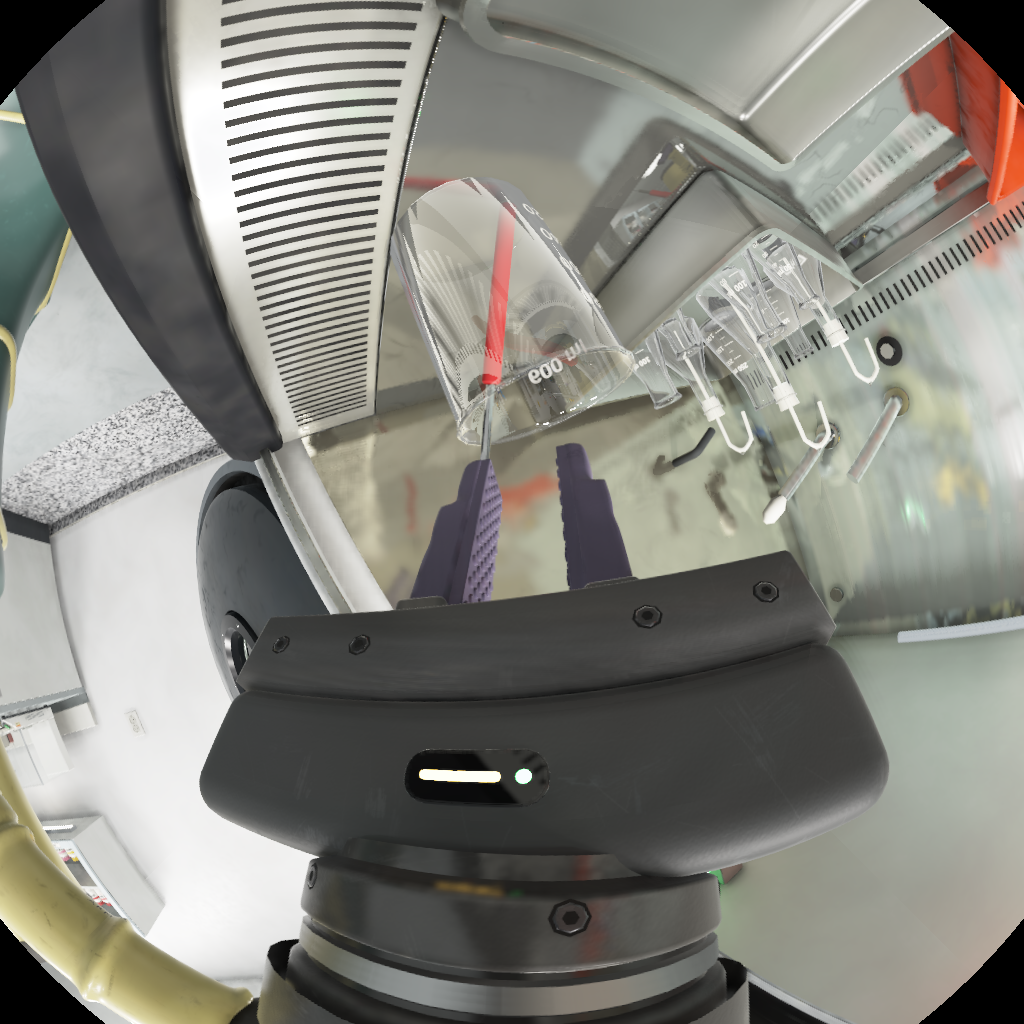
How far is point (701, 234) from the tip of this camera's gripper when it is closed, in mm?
227

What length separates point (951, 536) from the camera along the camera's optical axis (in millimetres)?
320

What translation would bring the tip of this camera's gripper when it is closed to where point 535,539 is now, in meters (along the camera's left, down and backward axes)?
(-0.019, 0.044, -0.271)

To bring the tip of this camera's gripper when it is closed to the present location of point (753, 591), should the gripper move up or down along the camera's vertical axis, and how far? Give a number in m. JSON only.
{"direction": "down", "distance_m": 0.028}

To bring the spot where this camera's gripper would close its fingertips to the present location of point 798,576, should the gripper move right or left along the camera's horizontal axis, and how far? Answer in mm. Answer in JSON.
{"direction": "right", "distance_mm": 42}

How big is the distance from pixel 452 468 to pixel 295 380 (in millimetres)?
187

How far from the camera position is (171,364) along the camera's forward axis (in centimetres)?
15.5

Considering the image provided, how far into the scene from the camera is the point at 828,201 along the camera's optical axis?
21.3 centimetres

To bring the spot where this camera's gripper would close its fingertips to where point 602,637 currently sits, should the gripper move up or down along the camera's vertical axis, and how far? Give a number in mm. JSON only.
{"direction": "down", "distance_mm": 34}

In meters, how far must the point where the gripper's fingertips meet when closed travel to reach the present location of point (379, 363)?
0.22

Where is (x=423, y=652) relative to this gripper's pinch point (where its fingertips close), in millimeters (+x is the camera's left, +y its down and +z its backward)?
(21, 38, 90)

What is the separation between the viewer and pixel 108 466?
1.06 meters

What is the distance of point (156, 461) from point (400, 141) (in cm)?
196.7

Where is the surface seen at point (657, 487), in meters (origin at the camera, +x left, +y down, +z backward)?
(-0.193, -0.032, -0.498)

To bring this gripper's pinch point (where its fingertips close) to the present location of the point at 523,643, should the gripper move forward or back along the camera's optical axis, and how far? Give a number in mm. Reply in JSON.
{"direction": "back", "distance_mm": 93}

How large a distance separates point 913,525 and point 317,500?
0.81 meters

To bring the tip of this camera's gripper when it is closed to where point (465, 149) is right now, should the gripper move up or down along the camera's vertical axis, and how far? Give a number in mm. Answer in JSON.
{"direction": "up", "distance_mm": 162}

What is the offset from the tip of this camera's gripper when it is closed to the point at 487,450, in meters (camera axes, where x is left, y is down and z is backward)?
(0.019, -0.018, -0.054)

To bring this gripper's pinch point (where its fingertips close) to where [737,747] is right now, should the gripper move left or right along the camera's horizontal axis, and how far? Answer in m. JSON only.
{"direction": "right", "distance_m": 0.021}

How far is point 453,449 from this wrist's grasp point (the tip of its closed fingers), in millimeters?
276
